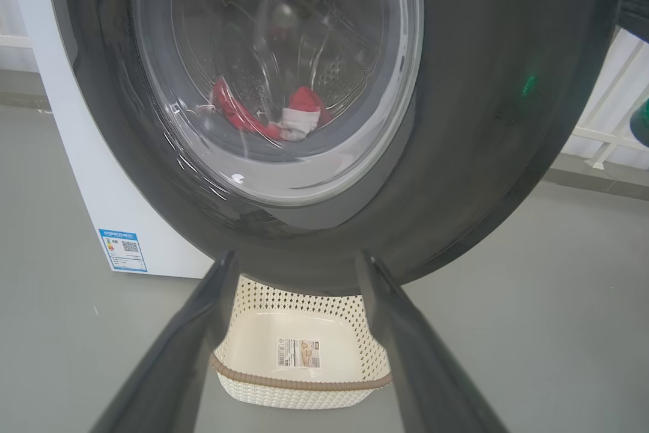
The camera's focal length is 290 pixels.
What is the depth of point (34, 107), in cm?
101.7
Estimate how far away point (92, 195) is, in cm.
48.1
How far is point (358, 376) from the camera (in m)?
0.509
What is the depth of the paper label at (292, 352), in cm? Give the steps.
Actual span ~ 7.8 cm
Endpoints: (277, 352), (319, 354)
Span in the image = sqrt((319 - 277)**2 + (354 - 352)**2) = 42 px
Depth = focal length * actual span / span in the image = 290 * 7.8 / 42 = 53.9 cm
